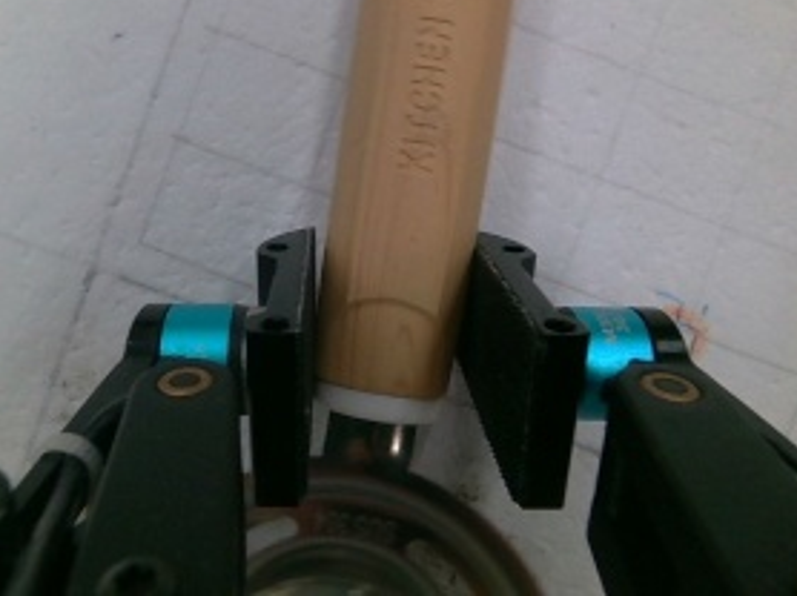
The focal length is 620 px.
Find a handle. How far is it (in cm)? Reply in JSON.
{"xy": [422, 124], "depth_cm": 7.8}
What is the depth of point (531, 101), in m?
0.107
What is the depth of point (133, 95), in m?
0.107
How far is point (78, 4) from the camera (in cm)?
10.7
